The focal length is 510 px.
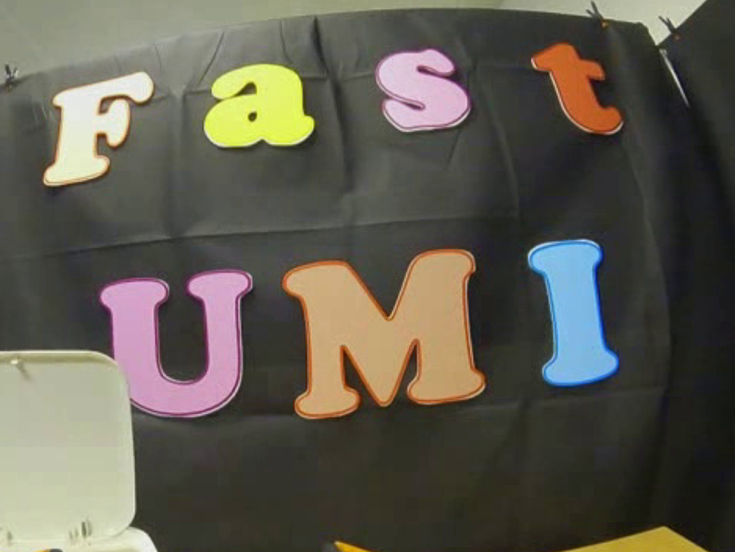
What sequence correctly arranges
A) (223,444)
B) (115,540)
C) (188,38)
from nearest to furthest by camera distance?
(115,540), (223,444), (188,38)

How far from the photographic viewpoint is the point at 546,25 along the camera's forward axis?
100.9 cm

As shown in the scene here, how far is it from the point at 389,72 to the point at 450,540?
104.3 centimetres

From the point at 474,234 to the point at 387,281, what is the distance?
19.0 cm

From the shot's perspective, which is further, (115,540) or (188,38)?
(188,38)

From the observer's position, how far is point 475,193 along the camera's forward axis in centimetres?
91.8

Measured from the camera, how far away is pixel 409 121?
95.3 cm

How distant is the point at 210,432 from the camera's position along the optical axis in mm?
843

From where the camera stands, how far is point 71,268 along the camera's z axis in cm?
88.8

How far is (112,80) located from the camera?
38.85 inches

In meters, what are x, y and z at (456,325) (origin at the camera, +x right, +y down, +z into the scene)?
(0.163, 0.095, 0.876)

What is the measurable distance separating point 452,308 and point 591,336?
28.5 cm

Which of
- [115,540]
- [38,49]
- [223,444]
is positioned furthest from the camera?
[38,49]

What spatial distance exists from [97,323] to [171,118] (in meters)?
0.528

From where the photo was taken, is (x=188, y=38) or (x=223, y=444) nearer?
(x=223, y=444)

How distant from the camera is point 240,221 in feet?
2.995

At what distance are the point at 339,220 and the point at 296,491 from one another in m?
0.571

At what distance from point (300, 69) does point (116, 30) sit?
5.339 ft

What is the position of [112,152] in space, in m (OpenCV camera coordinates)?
(-0.530, -0.318, 0.941)

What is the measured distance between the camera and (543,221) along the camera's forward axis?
907 mm

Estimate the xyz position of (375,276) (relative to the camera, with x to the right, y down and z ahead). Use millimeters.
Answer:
(15, 1, 890)

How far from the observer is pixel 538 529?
0.816 m

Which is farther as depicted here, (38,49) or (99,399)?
(38,49)
